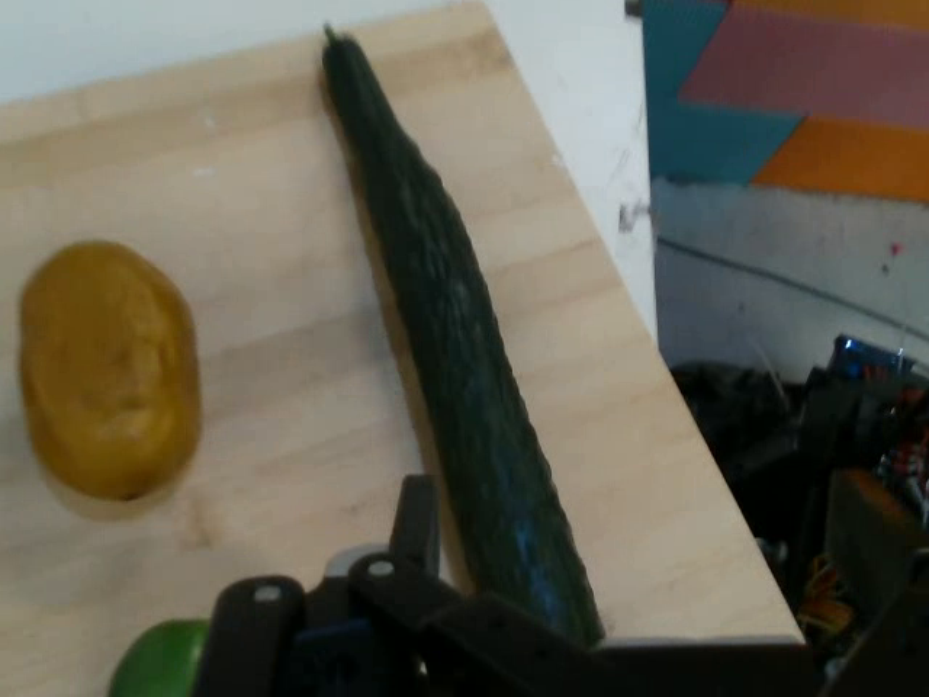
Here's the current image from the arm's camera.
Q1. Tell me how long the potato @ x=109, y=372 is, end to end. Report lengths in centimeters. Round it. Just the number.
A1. 9

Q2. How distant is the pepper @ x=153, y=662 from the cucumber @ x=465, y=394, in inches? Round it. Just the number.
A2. 5

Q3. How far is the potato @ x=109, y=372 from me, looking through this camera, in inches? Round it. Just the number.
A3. 11

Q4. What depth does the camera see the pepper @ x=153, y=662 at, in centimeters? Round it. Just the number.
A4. 25

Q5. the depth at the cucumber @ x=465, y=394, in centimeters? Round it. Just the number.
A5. 32

